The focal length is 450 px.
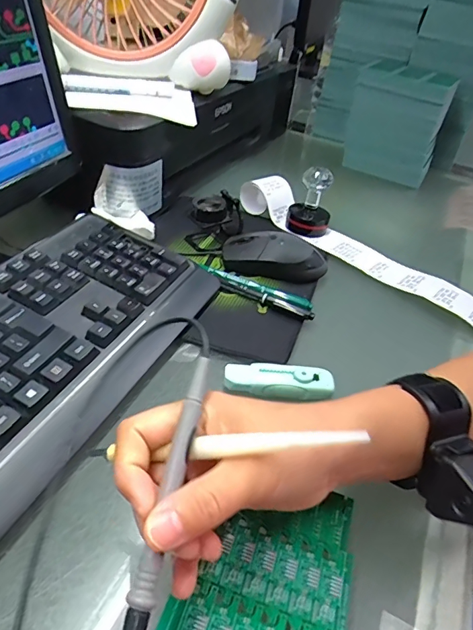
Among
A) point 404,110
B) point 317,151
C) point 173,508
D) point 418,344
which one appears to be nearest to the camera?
point 173,508

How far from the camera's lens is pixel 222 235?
54.0cm

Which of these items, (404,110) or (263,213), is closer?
(263,213)

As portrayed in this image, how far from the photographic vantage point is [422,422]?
10.51 inches

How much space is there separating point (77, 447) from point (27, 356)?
77 millimetres

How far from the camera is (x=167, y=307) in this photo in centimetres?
40.0

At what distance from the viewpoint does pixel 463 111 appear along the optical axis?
718 millimetres

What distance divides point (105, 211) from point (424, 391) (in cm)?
38.9

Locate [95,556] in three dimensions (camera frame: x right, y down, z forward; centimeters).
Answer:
(-8.1, 13.9, 25.7)

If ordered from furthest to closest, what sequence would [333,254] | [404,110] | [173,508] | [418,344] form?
[404,110] → [333,254] → [418,344] → [173,508]

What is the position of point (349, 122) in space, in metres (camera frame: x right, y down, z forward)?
(0.190, -0.324, 0.751)

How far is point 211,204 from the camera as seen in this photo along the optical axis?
501 mm

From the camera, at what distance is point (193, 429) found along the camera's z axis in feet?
0.709

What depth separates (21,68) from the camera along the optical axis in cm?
39.0

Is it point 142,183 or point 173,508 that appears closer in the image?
point 173,508

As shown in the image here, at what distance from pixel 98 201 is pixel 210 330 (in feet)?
0.706

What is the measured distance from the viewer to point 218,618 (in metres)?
0.232

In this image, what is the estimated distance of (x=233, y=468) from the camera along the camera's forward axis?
207 millimetres

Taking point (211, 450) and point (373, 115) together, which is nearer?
point (211, 450)

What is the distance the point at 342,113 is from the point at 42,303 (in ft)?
2.092

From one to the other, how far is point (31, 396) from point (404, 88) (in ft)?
2.159

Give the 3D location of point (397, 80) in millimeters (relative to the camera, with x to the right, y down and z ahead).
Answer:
(244, -354, 675)

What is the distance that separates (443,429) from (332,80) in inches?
28.14
